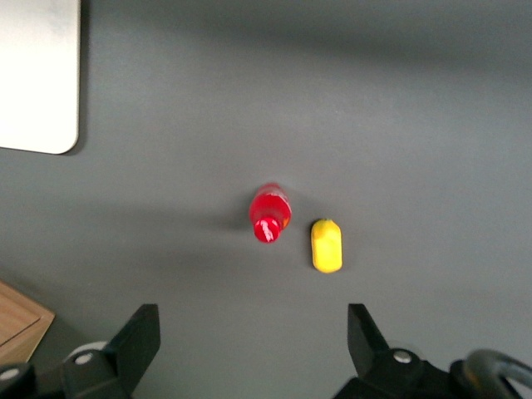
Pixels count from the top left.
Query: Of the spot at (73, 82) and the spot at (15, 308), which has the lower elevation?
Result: the spot at (73, 82)
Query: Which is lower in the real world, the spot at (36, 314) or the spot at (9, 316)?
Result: the spot at (36, 314)
